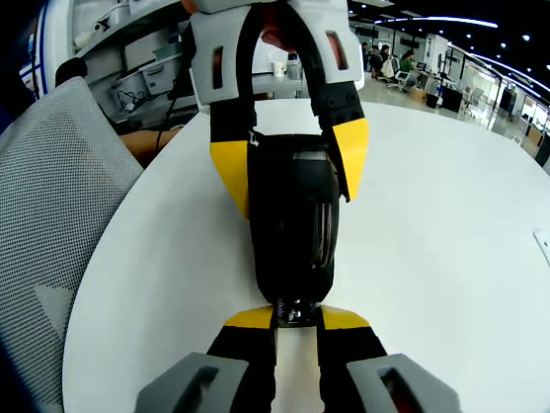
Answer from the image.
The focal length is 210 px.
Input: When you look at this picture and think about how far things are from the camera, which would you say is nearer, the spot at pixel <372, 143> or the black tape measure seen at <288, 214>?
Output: The black tape measure seen at <288, 214>
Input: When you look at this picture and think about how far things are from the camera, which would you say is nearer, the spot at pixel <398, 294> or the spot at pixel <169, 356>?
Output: The spot at pixel <169, 356>
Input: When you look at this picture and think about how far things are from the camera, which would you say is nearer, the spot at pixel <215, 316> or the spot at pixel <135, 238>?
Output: The spot at pixel <215, 316>
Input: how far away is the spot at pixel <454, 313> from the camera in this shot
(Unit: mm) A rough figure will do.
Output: Roughly 99 mm
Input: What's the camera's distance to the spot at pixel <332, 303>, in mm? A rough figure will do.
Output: Roughly 125 mm
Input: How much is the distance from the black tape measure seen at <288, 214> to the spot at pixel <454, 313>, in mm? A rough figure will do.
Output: Roughly 150 mm
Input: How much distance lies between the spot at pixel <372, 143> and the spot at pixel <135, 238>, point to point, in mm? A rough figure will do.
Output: Roughly 329 mm
